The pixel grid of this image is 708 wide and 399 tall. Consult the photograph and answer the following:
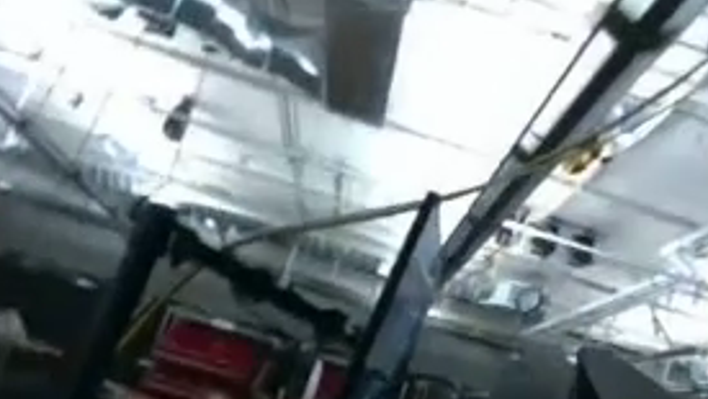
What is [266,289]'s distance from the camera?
142.5 centimetres

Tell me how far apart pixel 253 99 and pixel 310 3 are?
45.75 inches

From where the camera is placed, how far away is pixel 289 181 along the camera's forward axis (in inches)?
222.62

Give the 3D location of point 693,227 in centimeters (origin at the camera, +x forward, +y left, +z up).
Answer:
(506.3, -217.1, -17.7)

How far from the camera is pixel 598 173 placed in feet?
16.056

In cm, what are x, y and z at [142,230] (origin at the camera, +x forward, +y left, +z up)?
(131.4, 30.6, -4.8)

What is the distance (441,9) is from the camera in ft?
12.488

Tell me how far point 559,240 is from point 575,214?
8.06 inches

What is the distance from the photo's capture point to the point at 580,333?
5378mm

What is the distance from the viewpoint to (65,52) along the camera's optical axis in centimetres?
531.1

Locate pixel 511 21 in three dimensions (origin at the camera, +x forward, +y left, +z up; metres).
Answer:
(3.723, -0.714, 0.798)

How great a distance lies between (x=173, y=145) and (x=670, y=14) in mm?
3819

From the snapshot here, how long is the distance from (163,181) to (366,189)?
126.7 centimetres

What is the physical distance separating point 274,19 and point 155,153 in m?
1.522

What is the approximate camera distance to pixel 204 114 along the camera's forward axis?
5496 mm

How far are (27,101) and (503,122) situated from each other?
9.389 ft

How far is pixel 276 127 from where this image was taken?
17.758 feet

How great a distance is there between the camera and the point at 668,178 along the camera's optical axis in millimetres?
4678
